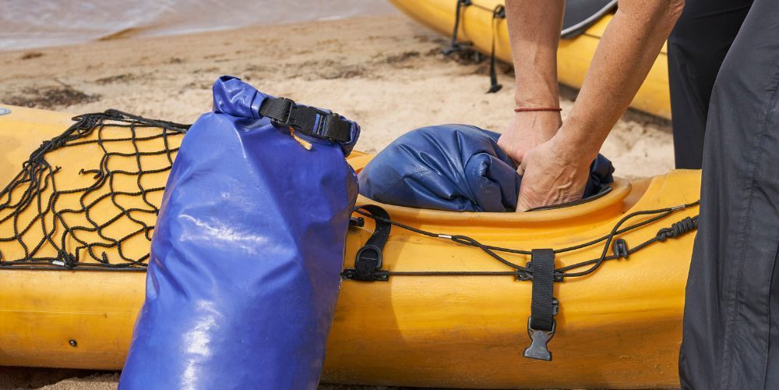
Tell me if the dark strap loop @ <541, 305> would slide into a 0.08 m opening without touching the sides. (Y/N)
Y
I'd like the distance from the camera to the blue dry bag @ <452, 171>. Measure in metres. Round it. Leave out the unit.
1.6
